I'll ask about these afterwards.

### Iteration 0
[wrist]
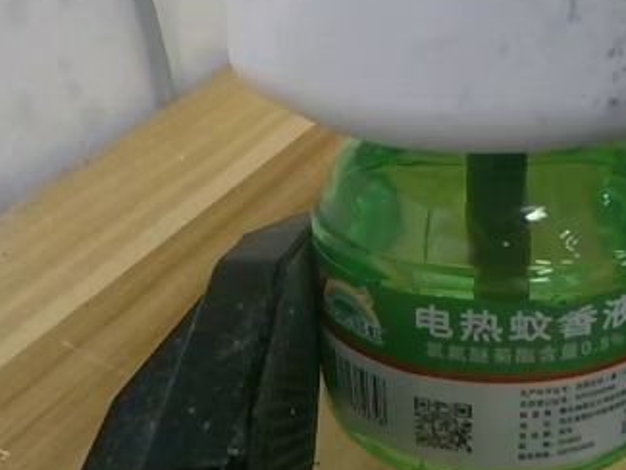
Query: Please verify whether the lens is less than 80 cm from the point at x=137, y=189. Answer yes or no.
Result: Yes.
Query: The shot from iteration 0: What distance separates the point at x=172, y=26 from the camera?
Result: Approximately 33.3 cm.

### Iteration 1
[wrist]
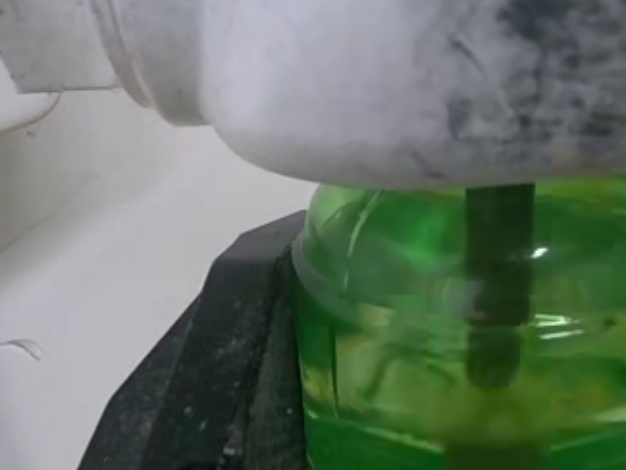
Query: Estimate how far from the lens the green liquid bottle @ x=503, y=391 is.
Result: Approximately 6.5 cm.
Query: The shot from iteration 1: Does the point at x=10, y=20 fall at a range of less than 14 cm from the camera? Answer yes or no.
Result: Yes.
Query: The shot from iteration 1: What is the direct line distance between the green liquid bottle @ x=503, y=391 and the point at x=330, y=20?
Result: Approximately 3.5 cm.
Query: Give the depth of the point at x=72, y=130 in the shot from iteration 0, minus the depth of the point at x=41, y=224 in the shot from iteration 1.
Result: 7.0 cm.
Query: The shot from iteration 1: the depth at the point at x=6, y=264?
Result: Approximately 24.8 cm.
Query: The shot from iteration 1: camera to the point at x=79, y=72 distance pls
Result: Approximately 6.5 cm.
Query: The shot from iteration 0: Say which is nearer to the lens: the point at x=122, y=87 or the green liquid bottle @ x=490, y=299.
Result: The green liquid bottle @ x=490, y=299.
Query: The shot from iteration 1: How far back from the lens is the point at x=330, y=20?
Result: Approximately 5.1 cm.
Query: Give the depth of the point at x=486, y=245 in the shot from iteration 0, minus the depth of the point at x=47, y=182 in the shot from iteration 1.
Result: -18.0 cm.
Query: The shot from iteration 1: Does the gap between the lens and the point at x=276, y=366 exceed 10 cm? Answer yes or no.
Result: No.
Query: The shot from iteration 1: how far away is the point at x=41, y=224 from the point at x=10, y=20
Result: Approximately 19.9 cm.
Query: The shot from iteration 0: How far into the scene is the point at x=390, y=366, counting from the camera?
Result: Approximately 7.8 cm.
